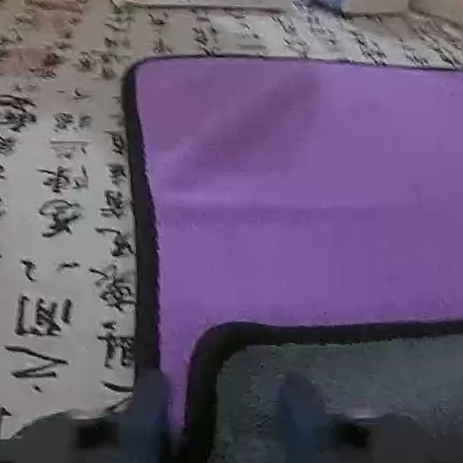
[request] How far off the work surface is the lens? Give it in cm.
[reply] 14.3 cm
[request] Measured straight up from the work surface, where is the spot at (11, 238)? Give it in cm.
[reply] 0.0 cm
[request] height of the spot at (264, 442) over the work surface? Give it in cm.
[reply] 2.3 cm
